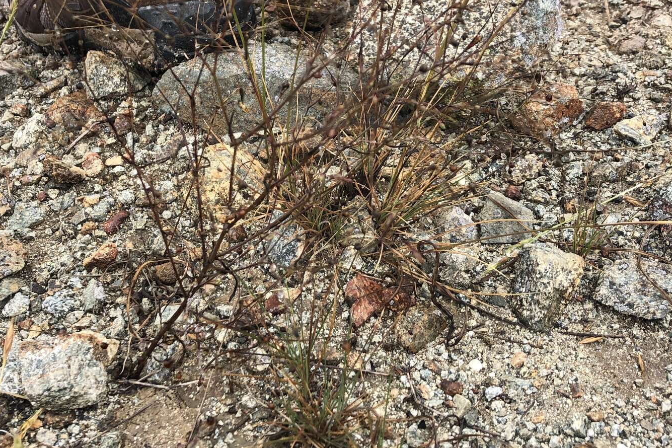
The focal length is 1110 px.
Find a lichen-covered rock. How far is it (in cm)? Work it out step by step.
Position in the image: (59, 370)
Endpoints: (2, 379), (113, 359)
Size in the image = √((113 - 2)² + (379 - 359)²) = 113 px
Actual size ≈ 7.9 cm
Distance = focal length · actual size / size in the image = 1110 · 7.9 / 113 = 77.6 cm
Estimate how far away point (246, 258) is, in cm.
87.1
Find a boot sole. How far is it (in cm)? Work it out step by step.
Position in the image: (151, 31)
Endpoints: (23, 39), (252, 25)
Size in the image = √((252 - 23)² + (39 - 25)²) = 229 px
Actual size ≈ 20.2 cm
Distance = focal length · actual size / size in the image = 1110 · 20.2 / 229 = 97.9 cm
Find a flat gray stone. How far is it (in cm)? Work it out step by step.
Position in the image: (237, 89)
Endpoints: (153, 93), (341, 84)
Size in the image = √((341 - 153)² + (93 - 84)²) = 188 px
Actual size ≈ 16.2 cm
Distance = focal length · actual size / size in the image = 1110 · 16.2 / 188 = 95.6 cm
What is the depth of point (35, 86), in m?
1.068
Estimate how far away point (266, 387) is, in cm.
79.9
